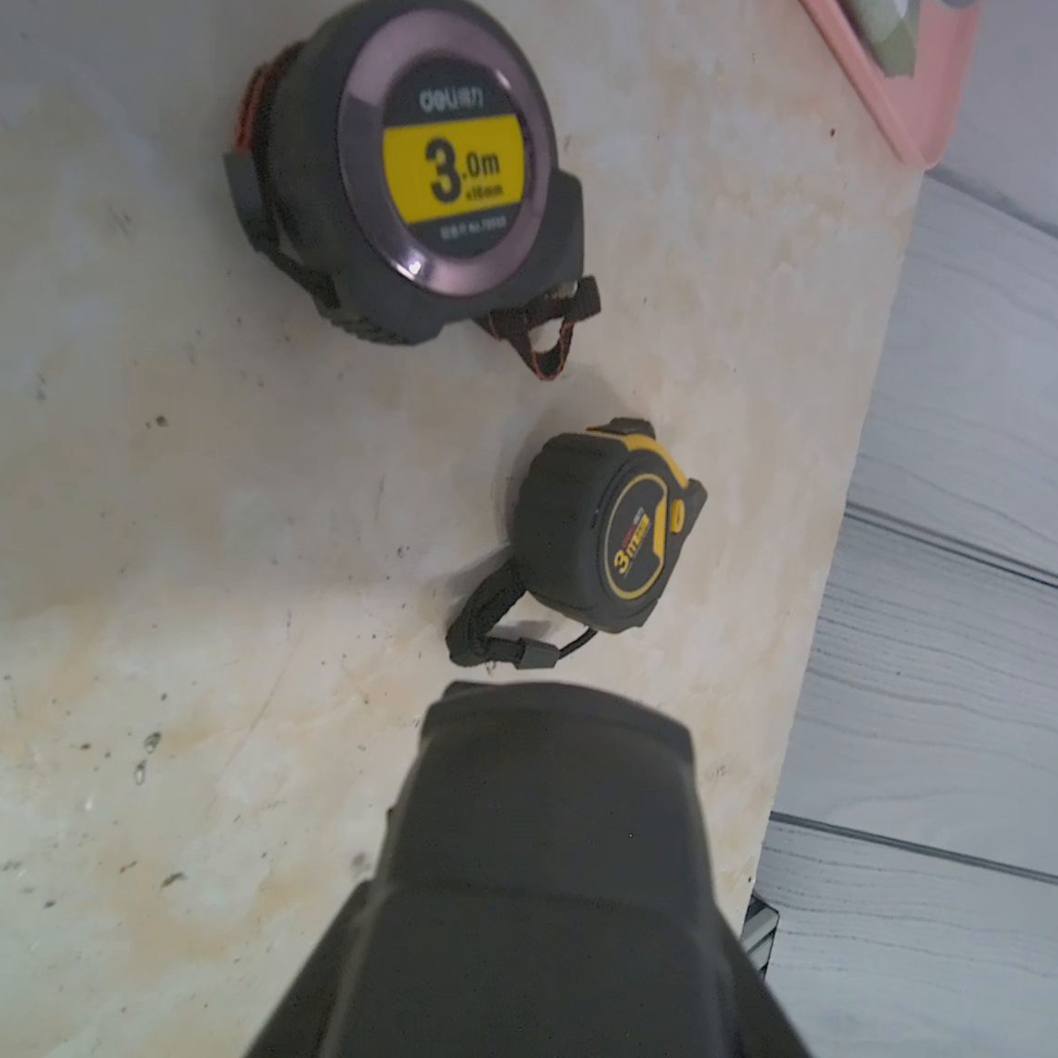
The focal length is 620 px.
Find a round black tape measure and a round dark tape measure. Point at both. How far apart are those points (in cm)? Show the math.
Round black tape measure: at (407, 199), depth ≈ 11.7 cm
Round dark tape measure: at (609, 505), depth ≈ 18.1 cm
Difference across the image ≈ 6.9 cm
Depth difference = 18.1 - 11.7 = 6.4 cm
Distance = sqrt(difference across the image^2 + depth difference^2) = sqrt(6.9^2 + 6.4^2) = 9.4 cm
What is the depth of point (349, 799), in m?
0.182
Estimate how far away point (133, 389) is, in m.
0.125
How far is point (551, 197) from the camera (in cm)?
13.5
